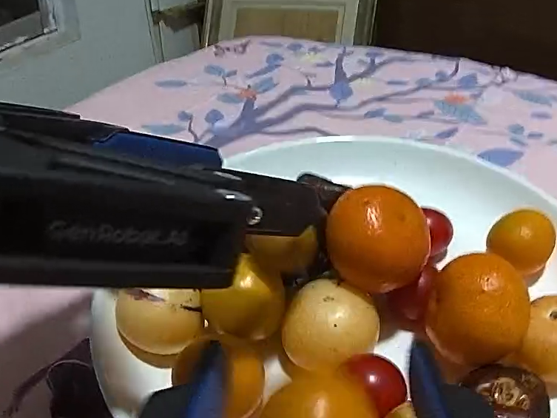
In a 1x2 grid whose cells are indexed by decreasing x, which cell contains the large orange near 376,231, column 0 or column 1? Answer in JSON.
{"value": "column 0"}
If the gripper is at the image centre, which way, left or right, must it move in the image to reach the large orange near 376,231? Answer in JSON.
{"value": "right"}
